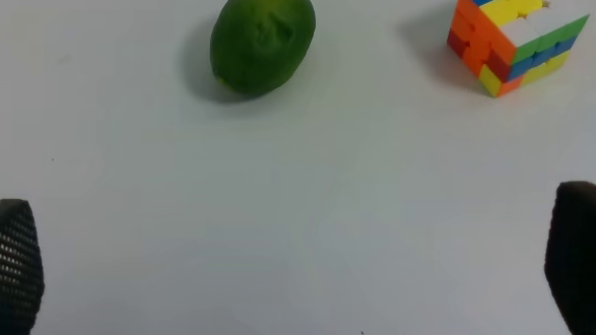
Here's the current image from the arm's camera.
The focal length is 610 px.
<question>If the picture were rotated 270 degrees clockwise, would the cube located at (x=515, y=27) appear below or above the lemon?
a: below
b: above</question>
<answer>b</answer>
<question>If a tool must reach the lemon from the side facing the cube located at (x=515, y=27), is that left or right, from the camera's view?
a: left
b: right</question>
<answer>b</answer>
